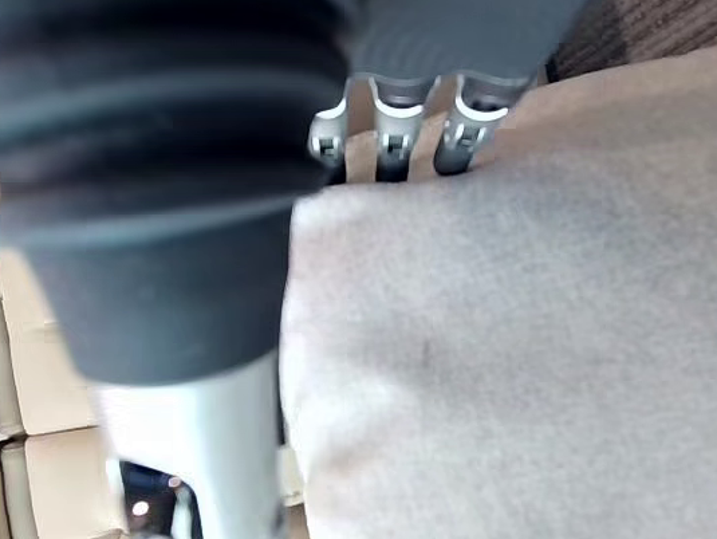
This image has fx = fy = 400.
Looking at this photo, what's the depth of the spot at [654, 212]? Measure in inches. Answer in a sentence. The spot at [654, 212] has a depth from the camera of 6.5 inches.
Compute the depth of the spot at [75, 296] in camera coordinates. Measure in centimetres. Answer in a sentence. The spot at [75, 296] is at a depth of 6.5 centimetres.
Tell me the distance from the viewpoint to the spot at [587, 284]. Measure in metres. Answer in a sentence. The distance between the lens and the spot at [587, 284] is 0.157 metres.
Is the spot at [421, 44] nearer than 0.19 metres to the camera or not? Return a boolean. True
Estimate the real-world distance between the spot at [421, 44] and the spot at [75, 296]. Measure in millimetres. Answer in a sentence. The segment joining the spot at [421, 44] and the spot at [75, 296] has a length of 80 millimetres.
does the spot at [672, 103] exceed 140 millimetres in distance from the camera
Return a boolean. True
